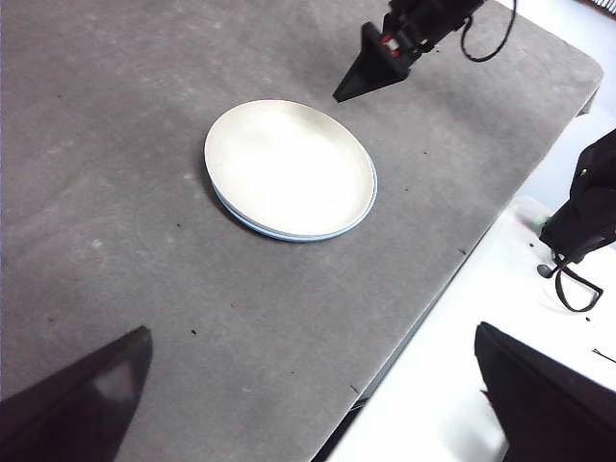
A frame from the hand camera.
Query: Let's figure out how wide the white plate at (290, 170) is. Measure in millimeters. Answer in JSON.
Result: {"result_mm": 207}
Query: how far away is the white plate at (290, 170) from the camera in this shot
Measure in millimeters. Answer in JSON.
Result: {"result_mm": 534}
